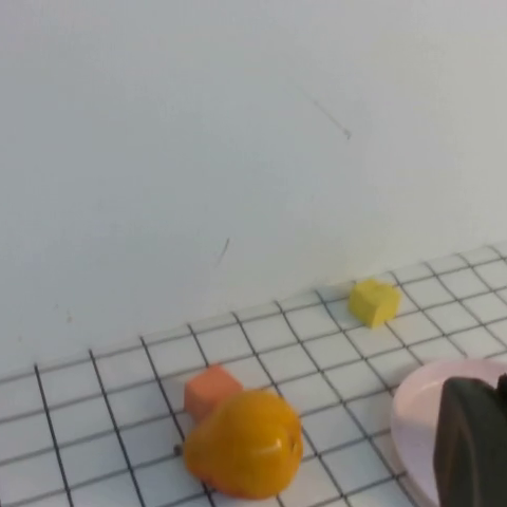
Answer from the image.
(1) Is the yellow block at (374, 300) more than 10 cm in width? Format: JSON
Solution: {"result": false}
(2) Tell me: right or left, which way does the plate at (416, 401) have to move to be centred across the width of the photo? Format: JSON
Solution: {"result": "left"}
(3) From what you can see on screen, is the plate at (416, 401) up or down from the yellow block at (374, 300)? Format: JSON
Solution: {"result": "down"}
